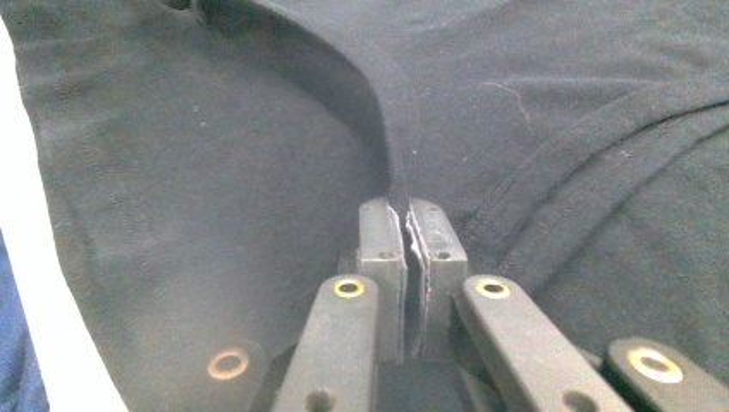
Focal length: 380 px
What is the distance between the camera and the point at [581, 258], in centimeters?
About 11.7 centimeters
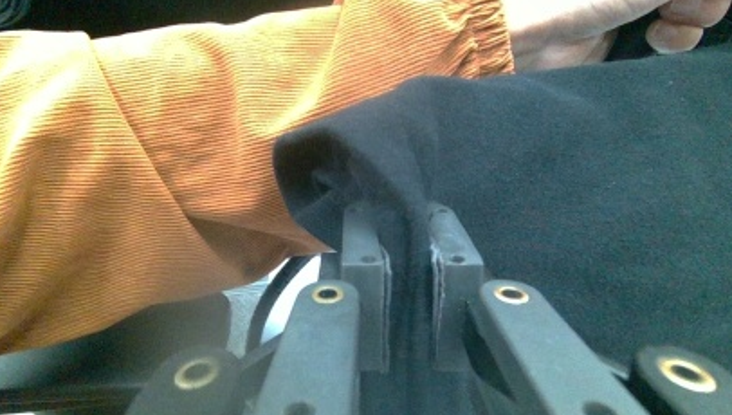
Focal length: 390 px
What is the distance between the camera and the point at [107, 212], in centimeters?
About 16.9 centimeters
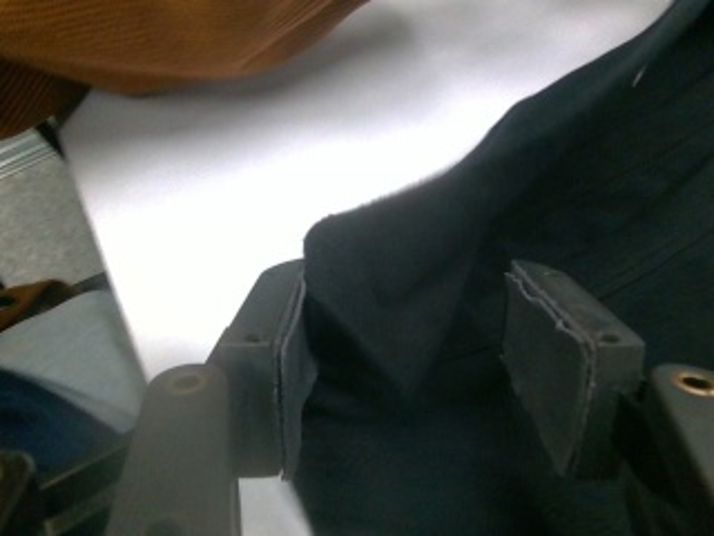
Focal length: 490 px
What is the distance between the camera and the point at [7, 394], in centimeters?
About 22.5 centimeters
